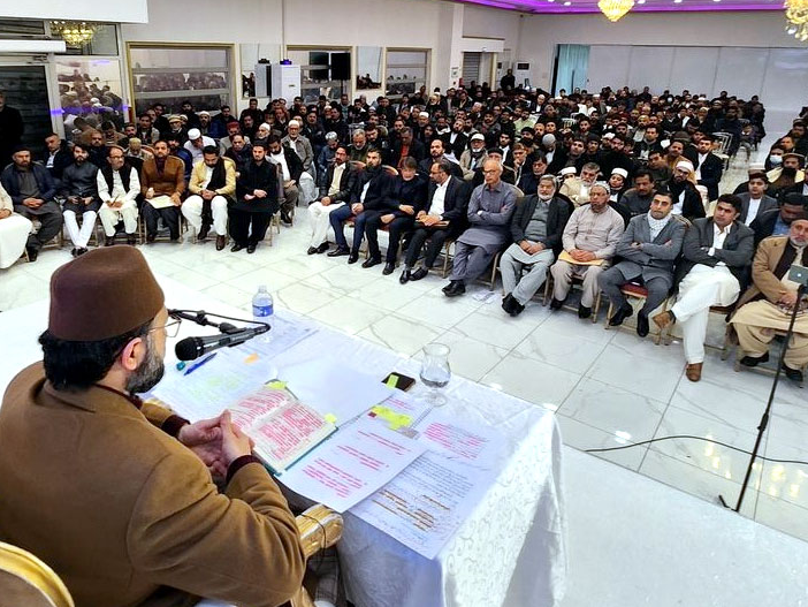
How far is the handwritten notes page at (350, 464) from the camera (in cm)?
154.9
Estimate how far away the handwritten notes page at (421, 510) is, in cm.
146.0
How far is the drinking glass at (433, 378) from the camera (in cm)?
194.4
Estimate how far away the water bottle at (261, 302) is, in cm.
237.7
